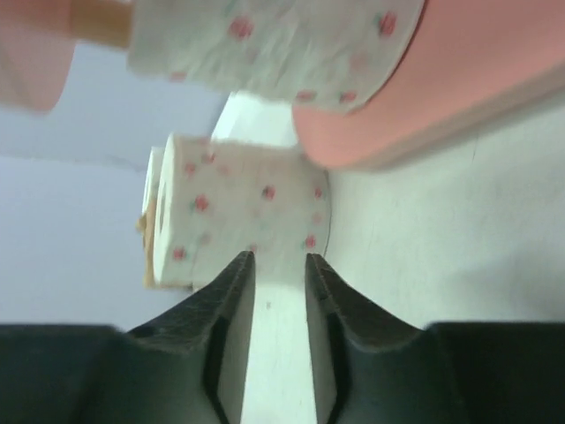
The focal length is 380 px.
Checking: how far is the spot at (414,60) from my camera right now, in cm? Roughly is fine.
17 centimetres.

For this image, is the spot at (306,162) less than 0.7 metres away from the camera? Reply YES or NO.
YES.

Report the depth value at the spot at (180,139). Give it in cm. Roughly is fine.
Its depth is about 27 centimetres.

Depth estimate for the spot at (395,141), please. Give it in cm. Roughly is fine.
Looks like 18 centimetres.

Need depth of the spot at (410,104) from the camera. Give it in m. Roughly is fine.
Depth: 0.17 metres.

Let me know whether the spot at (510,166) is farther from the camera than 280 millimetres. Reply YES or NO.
NO.

